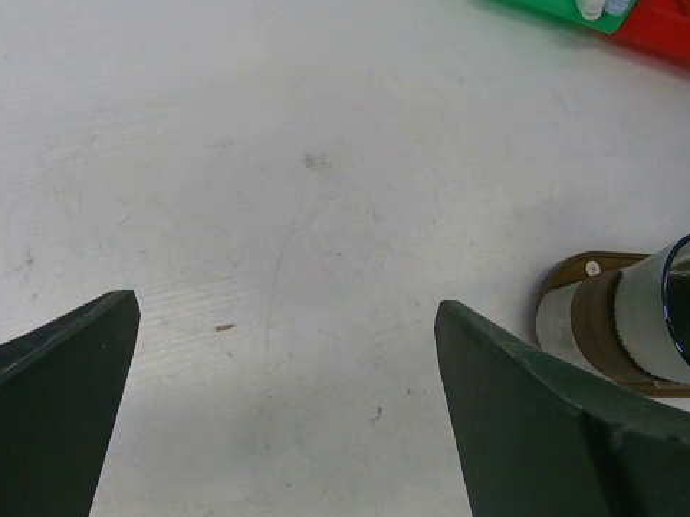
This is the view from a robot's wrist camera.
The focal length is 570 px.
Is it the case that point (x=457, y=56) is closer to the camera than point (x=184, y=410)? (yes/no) no
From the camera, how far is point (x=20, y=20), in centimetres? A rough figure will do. 35 cm
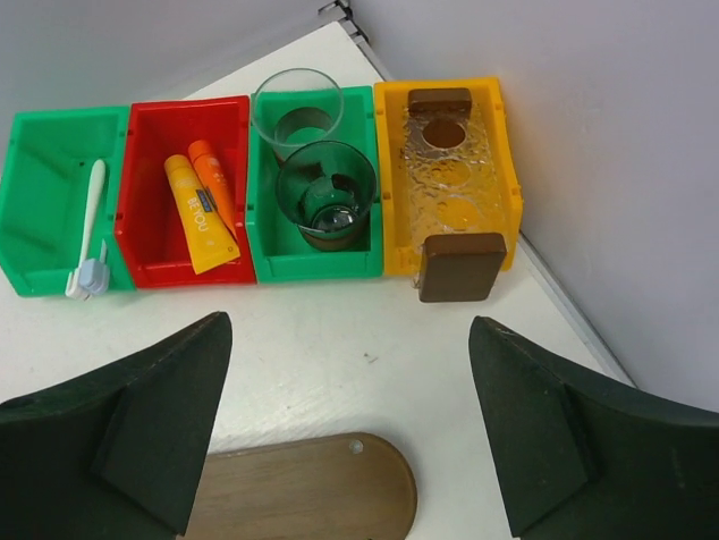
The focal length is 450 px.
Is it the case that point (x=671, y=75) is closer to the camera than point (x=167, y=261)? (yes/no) yes
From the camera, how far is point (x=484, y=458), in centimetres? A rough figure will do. 40 cm
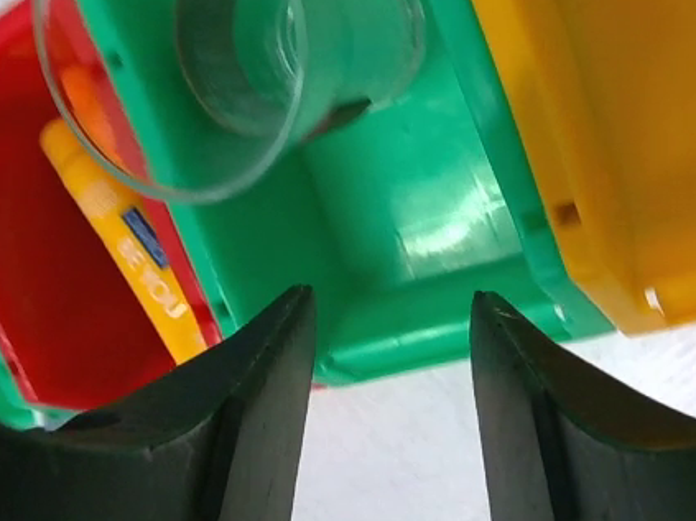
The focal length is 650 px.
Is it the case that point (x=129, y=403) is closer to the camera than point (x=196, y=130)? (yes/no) yes
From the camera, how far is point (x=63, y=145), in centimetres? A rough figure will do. 30 cm
